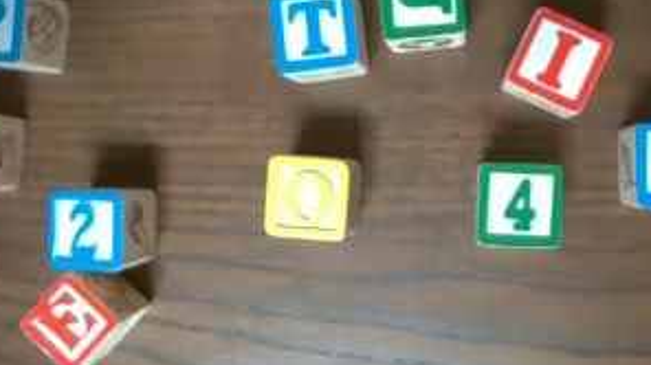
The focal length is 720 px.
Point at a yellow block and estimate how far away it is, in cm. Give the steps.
Pixel: (309, 207)
Opposite edges: (266, 194), (354, 202)
Span in pixels = √((354 − 266)² + (202 − 194)²) = 88 px
Real span ≈ 3.3 cm
Depth = focal length × real span ÷ span in pixels = 720 × 3.3 ÷ 88 = 27.0 cm
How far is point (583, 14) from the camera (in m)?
0.284
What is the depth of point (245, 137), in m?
0.296
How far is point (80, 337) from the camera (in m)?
0.274
